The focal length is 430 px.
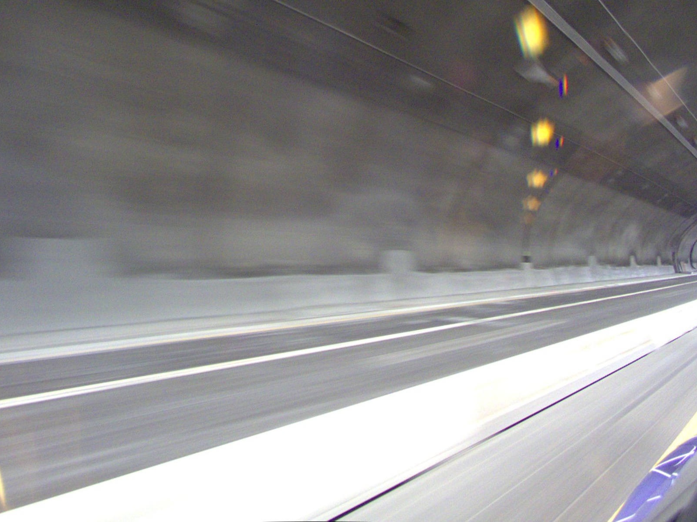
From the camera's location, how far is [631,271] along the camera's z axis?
34.0 meters

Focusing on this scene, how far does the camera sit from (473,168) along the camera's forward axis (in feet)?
52.9

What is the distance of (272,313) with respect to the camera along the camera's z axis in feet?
34.0

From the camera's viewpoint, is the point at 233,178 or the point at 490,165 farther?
the point at 490,165

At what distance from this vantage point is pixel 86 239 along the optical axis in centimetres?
807

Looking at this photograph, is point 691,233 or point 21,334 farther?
point 691,233

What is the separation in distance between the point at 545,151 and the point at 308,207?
11414mm

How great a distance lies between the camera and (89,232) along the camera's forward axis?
8.11 metres

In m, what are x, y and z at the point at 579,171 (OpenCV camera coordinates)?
(11.00, -4.13, 21.49)

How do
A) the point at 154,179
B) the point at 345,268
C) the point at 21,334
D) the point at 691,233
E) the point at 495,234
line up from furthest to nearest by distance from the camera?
the point at 691,233 > the point at 495,234 > the point at 345,268 > the point at 154,179 > the point at 21,334

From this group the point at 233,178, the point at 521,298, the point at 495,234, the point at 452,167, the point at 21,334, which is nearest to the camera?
the point at 21,334

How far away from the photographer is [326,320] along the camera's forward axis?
10169 millimetres

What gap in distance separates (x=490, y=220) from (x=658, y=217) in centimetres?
2572

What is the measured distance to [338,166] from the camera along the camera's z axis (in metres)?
12.0

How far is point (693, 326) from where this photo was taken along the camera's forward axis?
9472 millimetres

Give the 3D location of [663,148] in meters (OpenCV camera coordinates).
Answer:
(16.43, -5.65, 23.80)

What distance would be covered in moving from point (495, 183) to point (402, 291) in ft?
21.2

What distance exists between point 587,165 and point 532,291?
702 cm

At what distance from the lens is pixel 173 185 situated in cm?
913

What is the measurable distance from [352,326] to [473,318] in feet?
11.1

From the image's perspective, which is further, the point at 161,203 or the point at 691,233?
the point at 691,233

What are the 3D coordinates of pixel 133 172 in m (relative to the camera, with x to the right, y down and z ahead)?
(-4.39, -1.74, 8.54)

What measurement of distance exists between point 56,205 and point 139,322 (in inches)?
103
